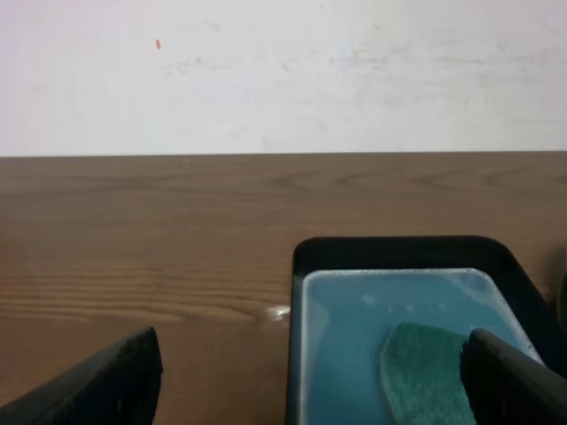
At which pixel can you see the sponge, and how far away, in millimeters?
(428, 372), 236 millimeters

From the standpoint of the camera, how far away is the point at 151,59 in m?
0.577

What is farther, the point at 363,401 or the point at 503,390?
the point at 363,401

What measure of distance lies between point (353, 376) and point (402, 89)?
465 mm

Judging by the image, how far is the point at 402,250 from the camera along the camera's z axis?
34.3 cm

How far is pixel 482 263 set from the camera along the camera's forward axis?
33.5 centimetres

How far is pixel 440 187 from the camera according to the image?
0.502 meters

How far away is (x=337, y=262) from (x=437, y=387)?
0.479ft

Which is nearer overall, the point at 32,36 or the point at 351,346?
the point at 351,346

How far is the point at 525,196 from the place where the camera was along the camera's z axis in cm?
47.0

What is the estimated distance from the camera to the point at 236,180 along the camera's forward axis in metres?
0.540

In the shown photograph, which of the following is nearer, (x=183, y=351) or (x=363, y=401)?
(x=363, y=401)

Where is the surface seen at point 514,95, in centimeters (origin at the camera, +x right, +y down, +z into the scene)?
(36.2, -18.4, 57.1)

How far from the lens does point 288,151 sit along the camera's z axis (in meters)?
0.642

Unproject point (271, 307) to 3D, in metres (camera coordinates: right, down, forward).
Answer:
(-0.010, 0.081, 0.329)

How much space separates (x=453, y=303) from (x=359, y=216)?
0.534 ft

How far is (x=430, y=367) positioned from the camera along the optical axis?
23.8 cm

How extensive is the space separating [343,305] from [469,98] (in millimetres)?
441
